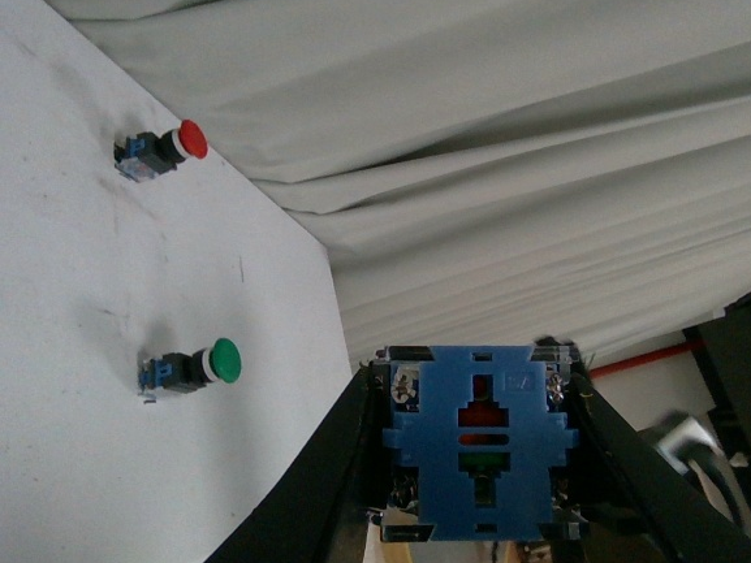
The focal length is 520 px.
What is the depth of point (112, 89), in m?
0.507
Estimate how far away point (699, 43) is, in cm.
62.6
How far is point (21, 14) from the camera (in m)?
0.417
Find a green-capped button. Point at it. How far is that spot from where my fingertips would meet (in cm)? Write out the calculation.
Where the fingertips would meet: pixel (462, 369), depth ≈ 10.2 cm
Green-capped button: pixel (224, 360), depth ≈ 42.6 cm
Forward = object depth − fingertip depth = 42.6 − 10.2 = 32.4 cm
Right of the fingertips ≈ -16.8 cm
Down from the fingertips ≈ 6.1 cm
Straight-line distance = √(forward² + right² + down²) = √(32.4² + (-16.8)² + 6.1²) = 37.0 cm
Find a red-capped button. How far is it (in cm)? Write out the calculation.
Location: (191, 137)
Edge pixels: (183, 121), (202, 157)
Apparent size = √((202 − 183)² + (157 − 121)²) = 41 px
True size ≈ 3.6 cm
Depth = focal length × true size ÷ apparent size = 520 × 3.6 ÷ 41 = 45.7 cm
